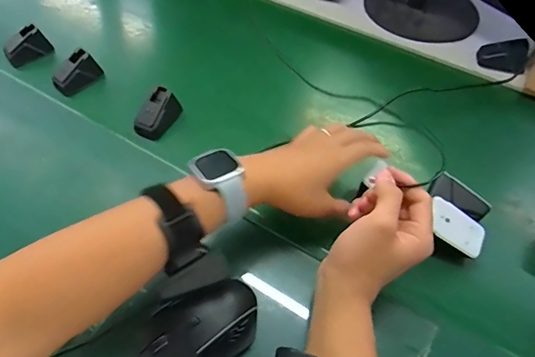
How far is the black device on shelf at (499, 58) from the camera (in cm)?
64.6
